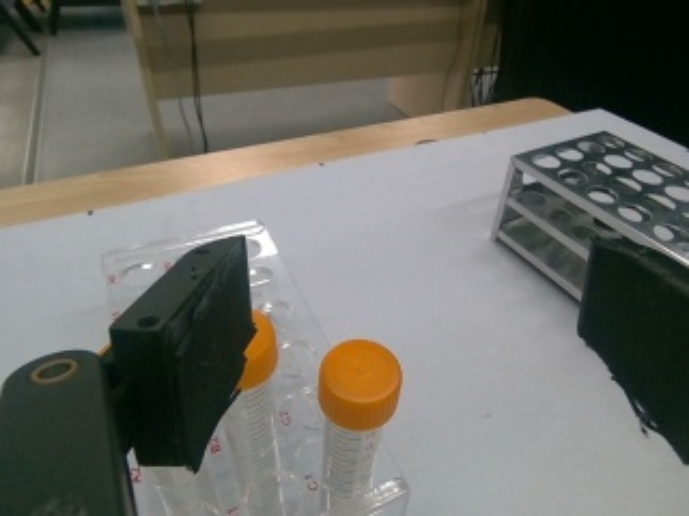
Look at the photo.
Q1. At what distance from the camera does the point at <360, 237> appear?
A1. 35.9 centimetres.

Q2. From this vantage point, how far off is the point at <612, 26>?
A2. 110.6 centimetres.

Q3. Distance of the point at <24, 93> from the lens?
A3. 238.5 centimetres.

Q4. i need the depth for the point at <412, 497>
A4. 21.0 centimetres.

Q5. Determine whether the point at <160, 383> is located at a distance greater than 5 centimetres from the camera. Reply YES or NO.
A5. YES.

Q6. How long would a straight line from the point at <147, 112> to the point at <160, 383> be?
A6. 244.3 centimetres.

